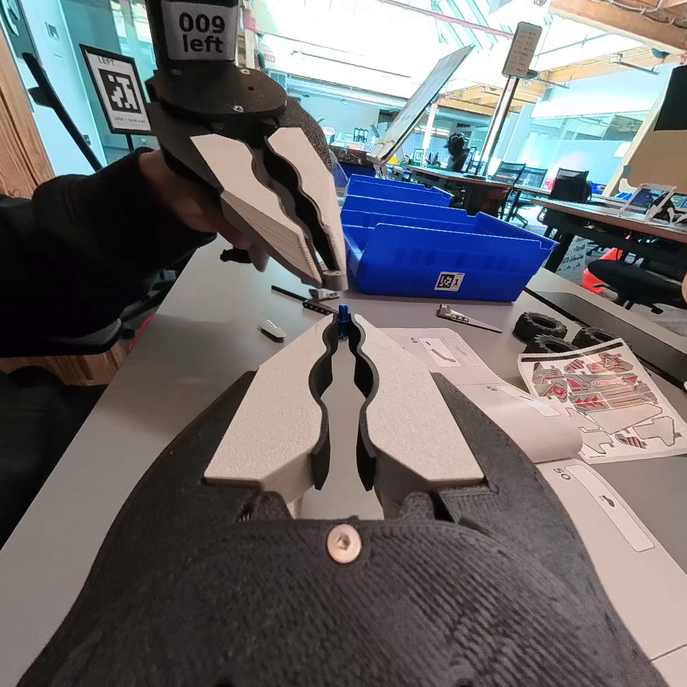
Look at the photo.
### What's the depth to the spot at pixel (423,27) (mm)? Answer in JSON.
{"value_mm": 4767}

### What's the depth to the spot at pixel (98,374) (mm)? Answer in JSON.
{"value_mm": 765}

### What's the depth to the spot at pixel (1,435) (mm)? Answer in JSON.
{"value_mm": 197}

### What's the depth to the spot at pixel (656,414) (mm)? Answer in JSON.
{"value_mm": 260}

